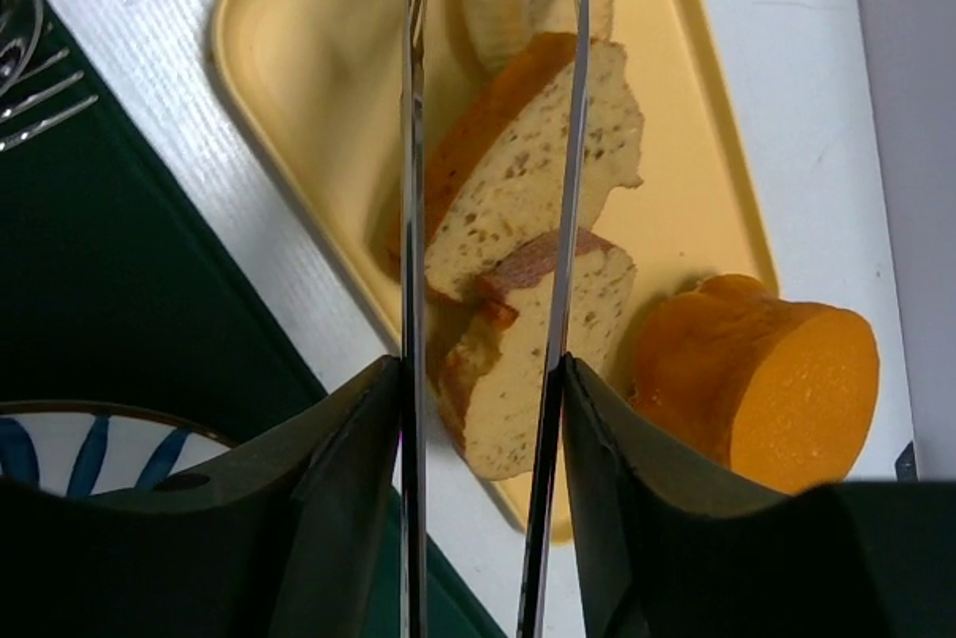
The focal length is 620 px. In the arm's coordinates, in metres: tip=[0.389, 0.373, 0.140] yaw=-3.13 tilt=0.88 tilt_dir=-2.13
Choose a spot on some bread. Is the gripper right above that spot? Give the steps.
Bread: at (531, 141)
Where the gripper would land: (327, 296)
Error right in the picture: about 0.059 m
Error up in the picture: about 0.059 m
Picture right, in the arm's axes = (cos(yaw), sin(yaw)) = (cos(-3.13), sin(-3.13)) = (-1.000, -0.012)
Picture up, in the arm's axes = (-sin(yaw), cos(yaw)) = (0.012, -1.000)
Move = error right * picture right + error up * picture up = 0.059 * (-1.000, -0.012) + 0.059 * (0.012, -1.000) = (-0.058, -0.060) m
New position = tip + move = (0.389, 0.373) + (-0.058, -0.060) = (0.331, 0.313) m
Length of the move = sqrt((-0.058)^2 + (-0.060)^2) = 0.083 m
Lined up (within 0.02 m)? 0.083 >= 0.02, so no
